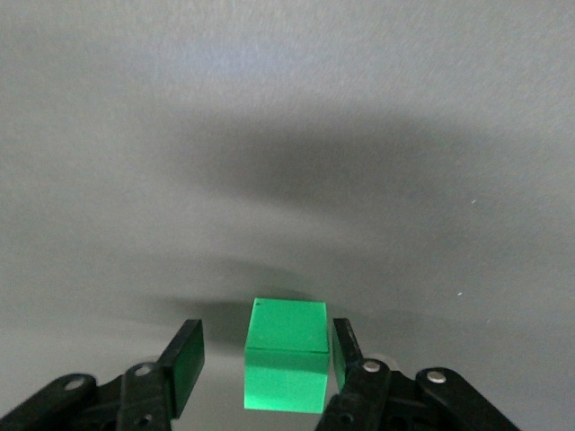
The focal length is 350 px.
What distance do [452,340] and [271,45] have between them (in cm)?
15.7

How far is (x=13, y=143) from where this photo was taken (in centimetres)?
13.8

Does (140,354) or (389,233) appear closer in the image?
(389,233)

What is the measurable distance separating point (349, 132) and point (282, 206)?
0.040 m

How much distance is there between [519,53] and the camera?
120 mm

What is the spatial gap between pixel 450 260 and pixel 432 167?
0.044 metres

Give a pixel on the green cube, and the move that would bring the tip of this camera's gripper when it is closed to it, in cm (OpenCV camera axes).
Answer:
[286, 366], offset (0.9, -0.5, -2.9)

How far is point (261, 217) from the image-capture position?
148 millimetres

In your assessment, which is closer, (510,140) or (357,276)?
(510,140)

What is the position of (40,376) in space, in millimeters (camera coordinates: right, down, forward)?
(-136, 86, 189)

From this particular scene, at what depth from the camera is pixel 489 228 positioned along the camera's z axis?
5.78 inches

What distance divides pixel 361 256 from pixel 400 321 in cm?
4.1

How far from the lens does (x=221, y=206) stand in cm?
14.6

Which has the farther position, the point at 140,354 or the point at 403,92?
the point at 140,354

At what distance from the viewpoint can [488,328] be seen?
0.549 feet

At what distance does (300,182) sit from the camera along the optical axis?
141 millimetres

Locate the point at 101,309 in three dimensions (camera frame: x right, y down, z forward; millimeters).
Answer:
(-93, 44, 169)

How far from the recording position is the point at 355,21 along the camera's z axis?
0.387 feet
